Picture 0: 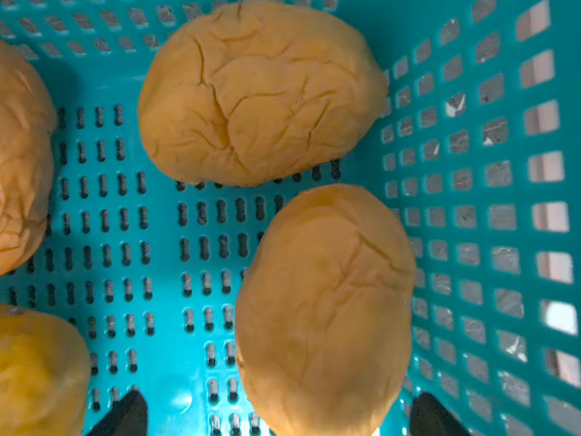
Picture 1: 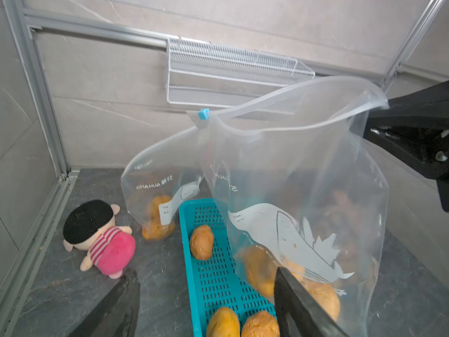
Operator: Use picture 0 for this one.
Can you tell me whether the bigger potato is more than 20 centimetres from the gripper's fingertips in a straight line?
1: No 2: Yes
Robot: 1
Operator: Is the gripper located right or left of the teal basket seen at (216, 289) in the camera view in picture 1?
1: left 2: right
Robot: 1
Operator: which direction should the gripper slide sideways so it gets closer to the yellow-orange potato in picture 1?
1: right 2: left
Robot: 2
